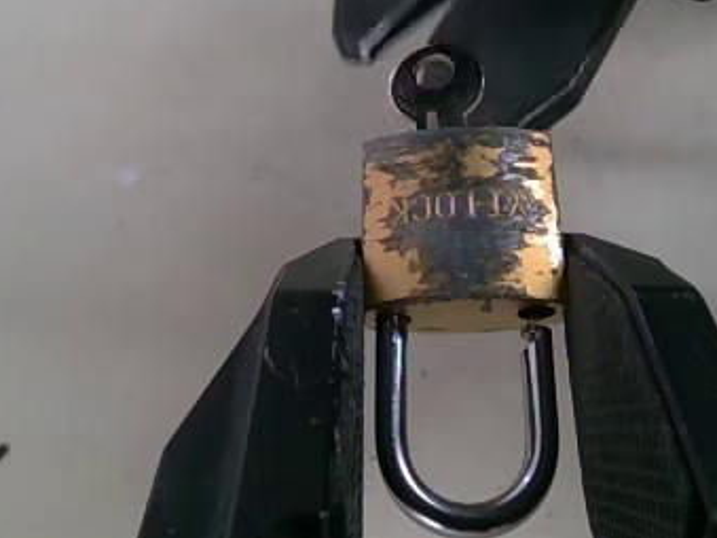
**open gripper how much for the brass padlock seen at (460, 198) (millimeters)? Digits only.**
23

